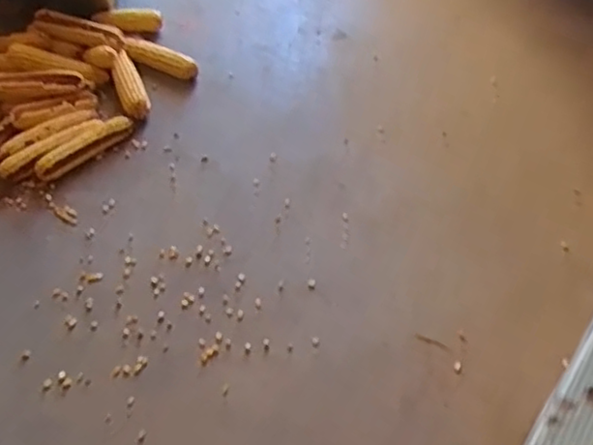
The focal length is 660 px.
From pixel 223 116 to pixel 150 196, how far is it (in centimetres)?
23.5

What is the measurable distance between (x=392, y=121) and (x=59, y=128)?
630mm

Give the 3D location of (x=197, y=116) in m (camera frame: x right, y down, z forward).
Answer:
(-0.193, -0.207, 1.296)

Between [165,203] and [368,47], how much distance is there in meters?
0.58

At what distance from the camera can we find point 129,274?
109.2 centimetres

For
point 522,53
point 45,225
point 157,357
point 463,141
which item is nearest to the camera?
point 157,357

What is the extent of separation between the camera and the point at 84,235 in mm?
1113

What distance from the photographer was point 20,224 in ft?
3.75

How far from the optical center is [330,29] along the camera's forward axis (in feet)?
4.86

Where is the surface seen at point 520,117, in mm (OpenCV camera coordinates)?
(431, -201, 1292)

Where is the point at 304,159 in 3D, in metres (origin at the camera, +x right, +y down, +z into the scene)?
(0.014, -0.118, 1.242)

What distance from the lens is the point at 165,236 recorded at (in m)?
1.13

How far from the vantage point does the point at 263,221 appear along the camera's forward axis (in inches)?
45.51

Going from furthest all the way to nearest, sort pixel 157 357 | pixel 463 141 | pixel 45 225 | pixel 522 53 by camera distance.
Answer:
pixel 522 53, pixel 463 141, pixel 45 225, pixel 157 357

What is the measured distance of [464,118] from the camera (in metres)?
1.30

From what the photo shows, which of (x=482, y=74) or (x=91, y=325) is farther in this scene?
(x=482, y=74)

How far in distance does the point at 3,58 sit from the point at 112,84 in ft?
0.69

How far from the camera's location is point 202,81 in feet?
4.37

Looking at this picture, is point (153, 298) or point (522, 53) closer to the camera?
point (153, 298)

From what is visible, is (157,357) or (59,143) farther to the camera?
(59,143)

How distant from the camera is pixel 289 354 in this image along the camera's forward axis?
100.9cm

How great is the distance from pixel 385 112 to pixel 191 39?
0.46 metres

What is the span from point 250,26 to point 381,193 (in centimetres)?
51.7
